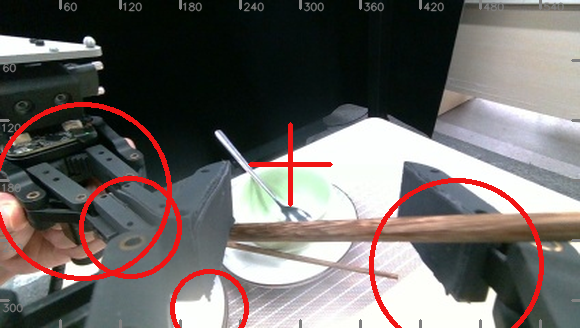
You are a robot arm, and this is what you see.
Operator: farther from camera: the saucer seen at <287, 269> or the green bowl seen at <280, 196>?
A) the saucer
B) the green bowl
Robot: B
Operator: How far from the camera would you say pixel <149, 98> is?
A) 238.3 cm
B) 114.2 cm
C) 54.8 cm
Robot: B
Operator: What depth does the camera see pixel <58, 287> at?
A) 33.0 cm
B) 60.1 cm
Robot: A
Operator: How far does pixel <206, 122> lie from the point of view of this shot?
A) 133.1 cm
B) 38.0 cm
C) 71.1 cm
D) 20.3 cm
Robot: A
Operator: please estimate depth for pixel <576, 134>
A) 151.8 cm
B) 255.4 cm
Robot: A
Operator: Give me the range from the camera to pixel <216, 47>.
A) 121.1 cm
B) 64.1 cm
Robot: A
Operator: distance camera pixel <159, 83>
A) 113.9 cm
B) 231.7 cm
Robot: A
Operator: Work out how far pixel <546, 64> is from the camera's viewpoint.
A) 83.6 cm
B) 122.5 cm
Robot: B
